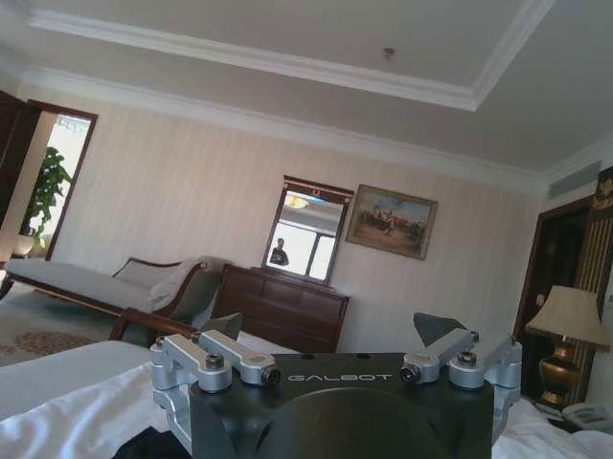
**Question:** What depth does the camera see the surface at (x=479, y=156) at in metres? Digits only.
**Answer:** 3.65

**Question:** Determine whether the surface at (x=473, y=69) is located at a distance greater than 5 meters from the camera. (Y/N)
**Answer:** N

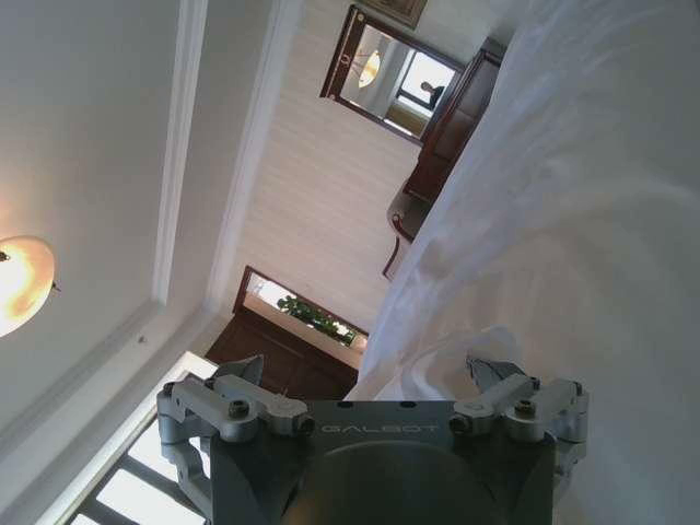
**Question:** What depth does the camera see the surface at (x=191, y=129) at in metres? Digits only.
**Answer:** 3.22

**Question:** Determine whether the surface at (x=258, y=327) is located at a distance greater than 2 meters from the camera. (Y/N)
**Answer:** Y

